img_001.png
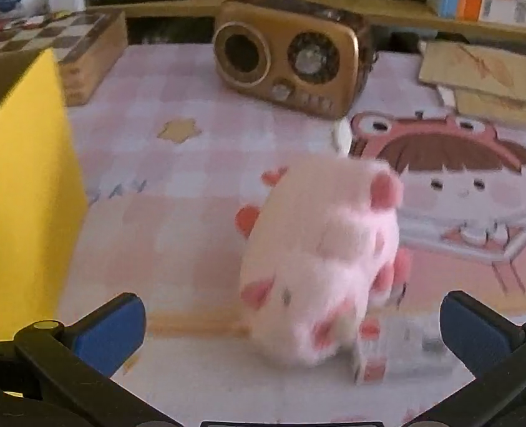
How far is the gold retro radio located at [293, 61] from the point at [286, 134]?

59 mm.

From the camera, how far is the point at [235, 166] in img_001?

337 mm.

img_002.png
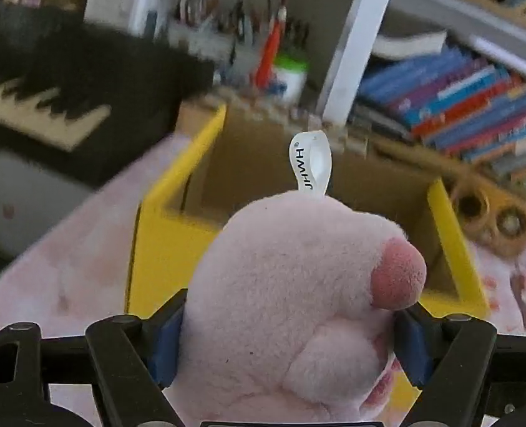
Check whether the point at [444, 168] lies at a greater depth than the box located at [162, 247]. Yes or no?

Yes.

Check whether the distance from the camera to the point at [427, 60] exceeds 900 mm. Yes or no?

No.

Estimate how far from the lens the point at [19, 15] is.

727 mm.

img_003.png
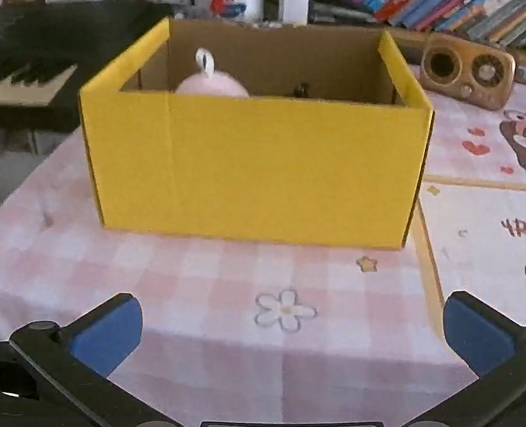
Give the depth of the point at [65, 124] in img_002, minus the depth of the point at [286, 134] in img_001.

173 mm.

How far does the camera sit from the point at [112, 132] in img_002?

557 mm.

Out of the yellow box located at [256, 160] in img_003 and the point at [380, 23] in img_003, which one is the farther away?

The point at [380, 23] in img_003.

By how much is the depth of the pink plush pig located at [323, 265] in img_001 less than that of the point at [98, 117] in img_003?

100 mm.

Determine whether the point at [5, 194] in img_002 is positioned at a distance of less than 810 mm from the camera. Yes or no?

No.

